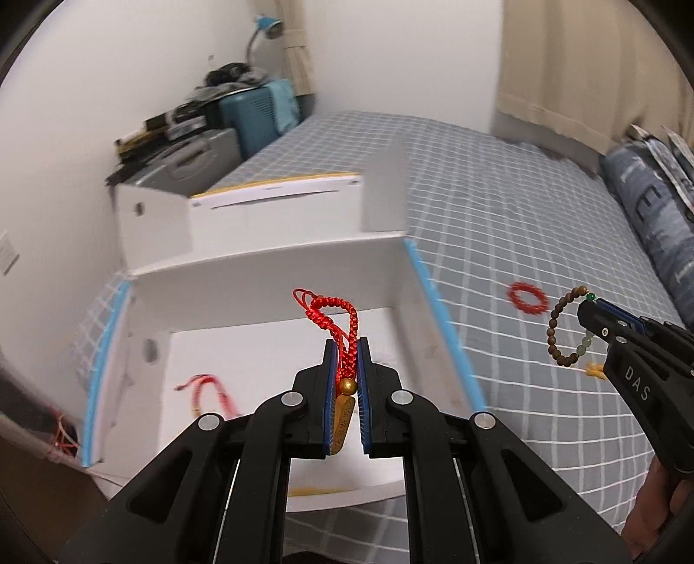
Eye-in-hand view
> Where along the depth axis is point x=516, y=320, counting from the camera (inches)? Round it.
13 in
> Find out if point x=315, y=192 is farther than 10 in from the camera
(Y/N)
Y
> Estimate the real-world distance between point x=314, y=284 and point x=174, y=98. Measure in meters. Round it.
1.01 m
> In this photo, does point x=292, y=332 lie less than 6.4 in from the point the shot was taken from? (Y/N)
N
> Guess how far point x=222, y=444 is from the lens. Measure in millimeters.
62 mm
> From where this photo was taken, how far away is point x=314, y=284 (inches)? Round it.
12 in
